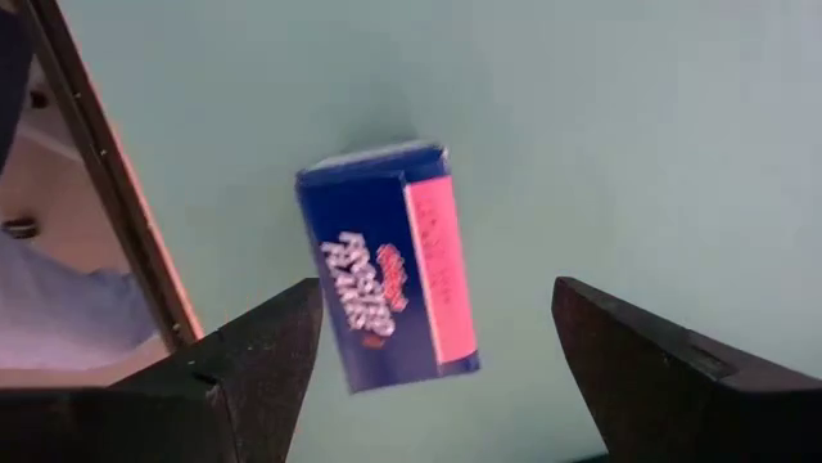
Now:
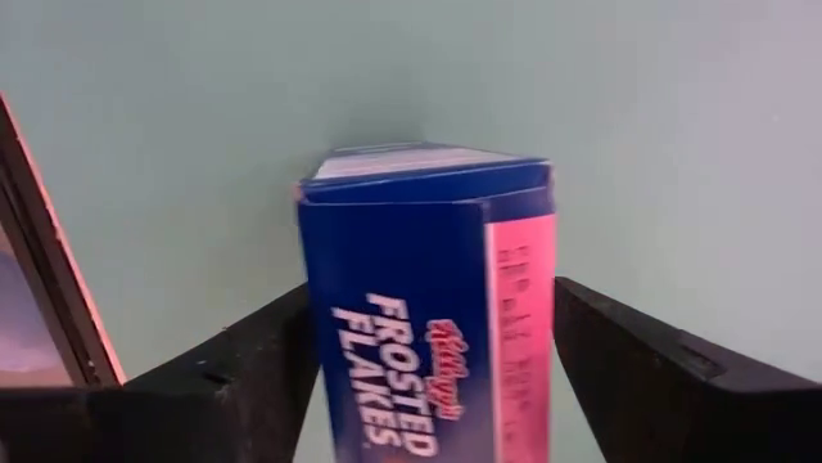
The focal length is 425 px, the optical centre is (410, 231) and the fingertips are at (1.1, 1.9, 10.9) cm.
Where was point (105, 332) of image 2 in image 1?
[186, 299]
